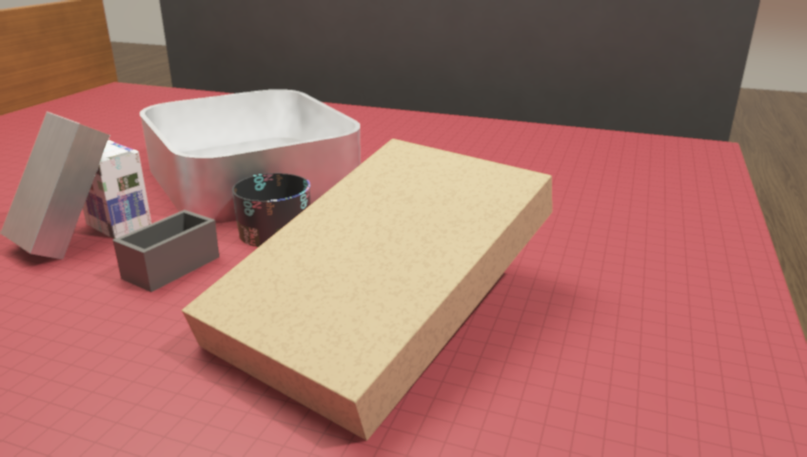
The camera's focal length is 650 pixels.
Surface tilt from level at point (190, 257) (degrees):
90°
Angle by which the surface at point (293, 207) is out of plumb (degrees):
1°
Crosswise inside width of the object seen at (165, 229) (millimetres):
32 millimeters
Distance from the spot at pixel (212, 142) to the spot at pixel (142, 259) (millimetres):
363 millimeters
